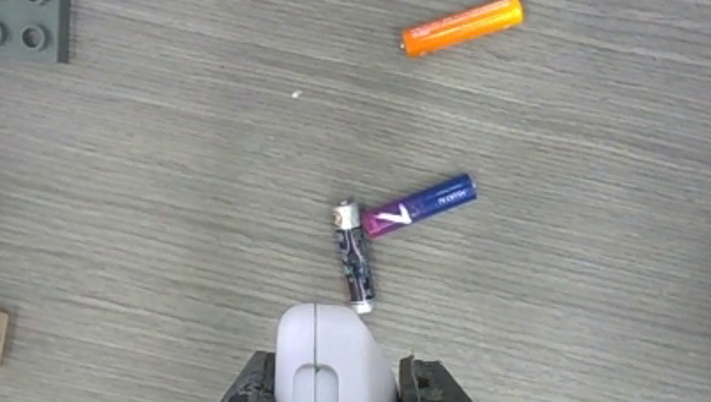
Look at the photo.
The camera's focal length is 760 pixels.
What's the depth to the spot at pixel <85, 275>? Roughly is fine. Roughly 31 cm from the viewpoint.
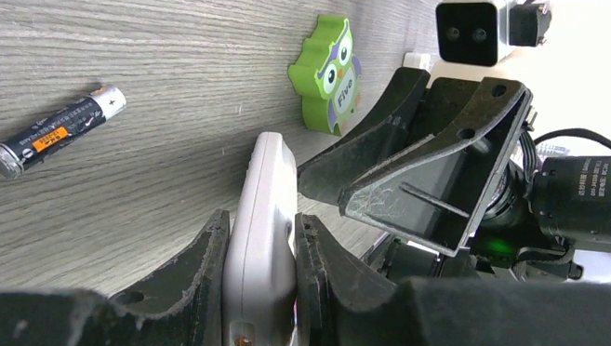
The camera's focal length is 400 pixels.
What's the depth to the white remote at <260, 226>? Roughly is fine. Roughly 12 cm from the viewpoint.
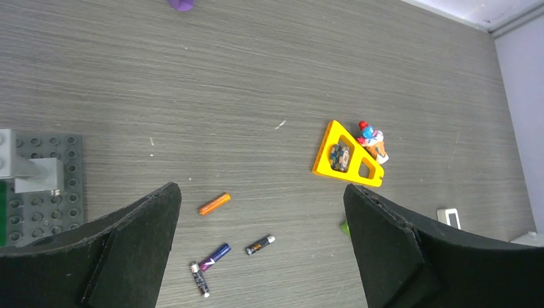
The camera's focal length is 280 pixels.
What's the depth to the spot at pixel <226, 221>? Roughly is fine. Roughly 37 cm from the viewpoint.
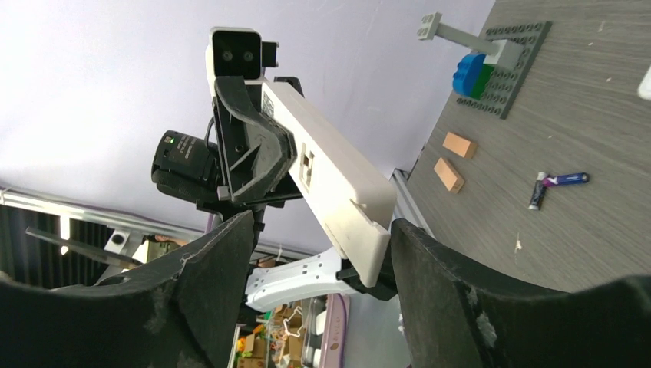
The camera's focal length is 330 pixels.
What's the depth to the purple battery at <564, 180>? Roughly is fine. Roughly 33 cm from the viewpoint.
